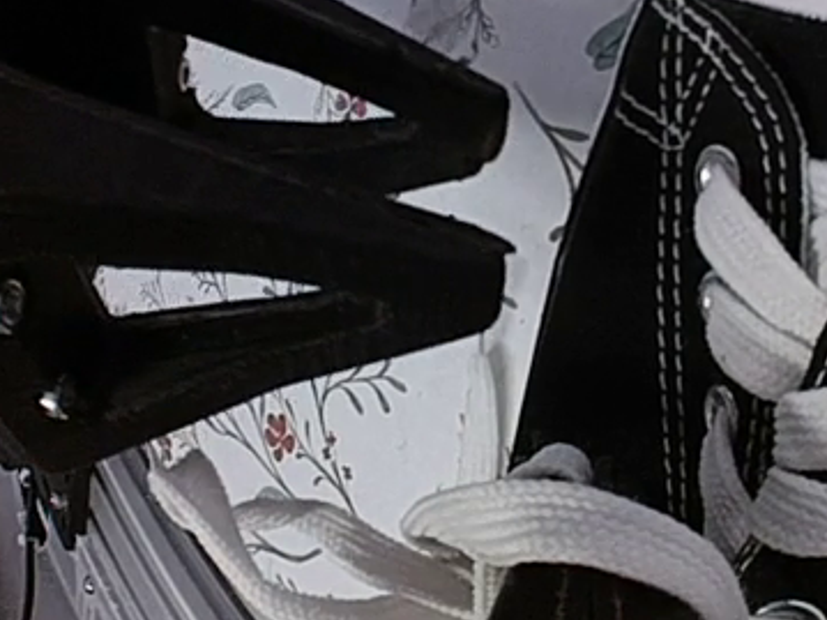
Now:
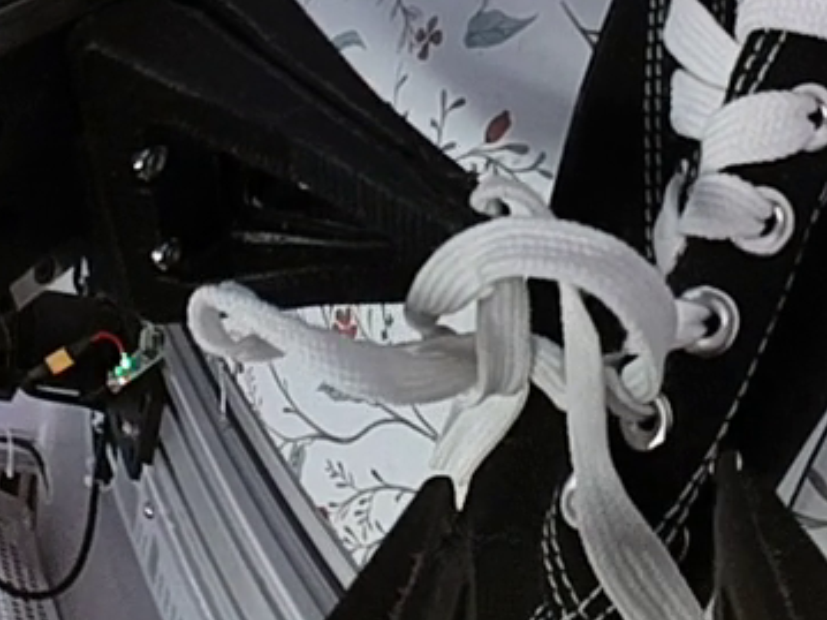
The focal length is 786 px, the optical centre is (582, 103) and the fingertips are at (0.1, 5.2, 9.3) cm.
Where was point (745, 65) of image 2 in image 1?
out of view
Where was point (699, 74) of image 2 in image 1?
[754, 307]
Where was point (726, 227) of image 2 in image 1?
[812, 543]
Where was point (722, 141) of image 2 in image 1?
[805, 434]
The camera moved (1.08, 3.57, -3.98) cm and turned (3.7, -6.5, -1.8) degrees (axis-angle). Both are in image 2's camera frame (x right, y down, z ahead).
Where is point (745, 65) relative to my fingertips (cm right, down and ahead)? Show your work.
In image 1: out of view, so can't triangulate
Depth by eye ≈ 11.2 cm
Right of the camera = (x - centre x) × depth / focal length = (745 - 582) × 11.2 / 786 = 2.3 cm
Down from the camera = (y - centre y) × depth / focal length = (65 - 103) × 11.2 / 786 = -0.5 cm
From the fingertips = (right, down, depth) - fingertips = (2.3, -0.5, 11.2) - (0.1, 5.2, 9.3) = (2.2, -5.7, 1.9) cm
Between the fingers? no
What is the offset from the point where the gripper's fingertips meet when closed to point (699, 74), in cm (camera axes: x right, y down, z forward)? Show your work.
In image 1: (754, 307)
Lens distortion: small
With the camera's turn undone = (754, 307) rotated by (-3.7, 6.5, 1.8) degrees = (847, 377)
Parallax in y = 377 - 74 = 303 px
Pixels from centre = 377 - 103 = 274 px
Depth = (focal length × move down - pixels from centre × move ahead) / parallax = (786 × 3.57 - 274 × (-3.98)) / 303 = (2806.02 - (-1090.52)) / 303 = 3896.54 / 303 = 12.9 cm
Right of the camera = (x - centre x) × depth / focal length = (699 - 582) × 12.9 / 786 = 1.9 cm
Down from the camera = (y - centre y) × depth / focal length = (74 - 103) × 12.9 / 786 = -0.5 cm
From the fingertips = (right, down, depth) - fingertips = (1.9, -0.5, 12.9) - (0.1, 5.2, 9.3) = (1.8, -5.7, 3.6) cm
Between the fingers? no
